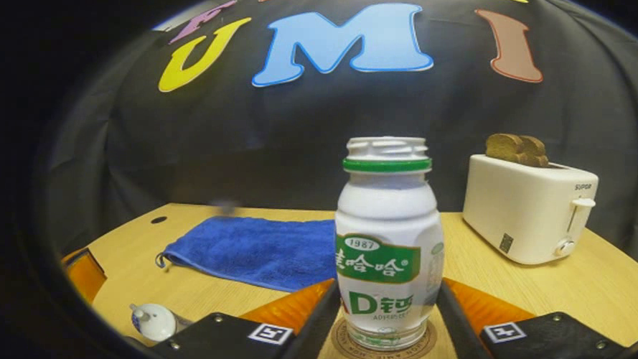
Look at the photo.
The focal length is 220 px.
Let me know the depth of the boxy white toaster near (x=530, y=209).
16.5 centimetres.
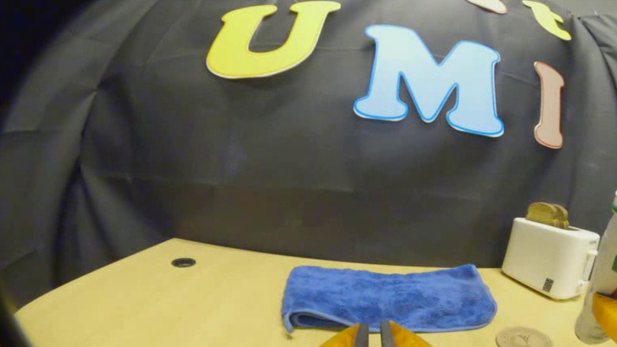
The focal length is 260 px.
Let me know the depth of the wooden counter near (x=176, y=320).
26.9 centimetres.
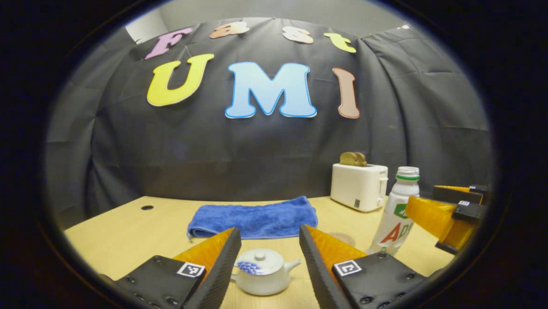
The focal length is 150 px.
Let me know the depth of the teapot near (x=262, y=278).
11.3 centimetres.
